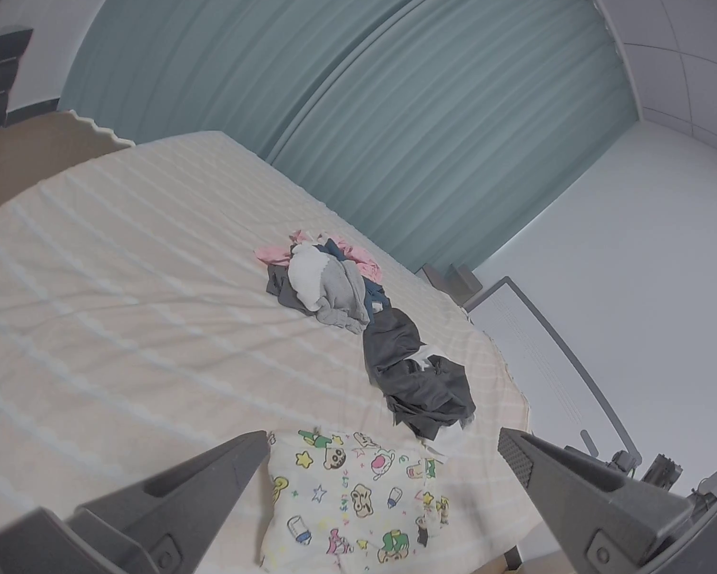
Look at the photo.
Question: Guess how far point 550,339 is from the lens. Report lengths in meters.
Answer: 1.181 m.

Question: Of point 359,353 and point 287,402, which one is farther from the camera?
Answer: Point 359,353.

Question: what is distance of point 602,375 to the camera
Report lengths in meters.
Answer: 0.862 m.

Question: Depth reading at point 499,128 (meters)?
Answer: 1.314 m.

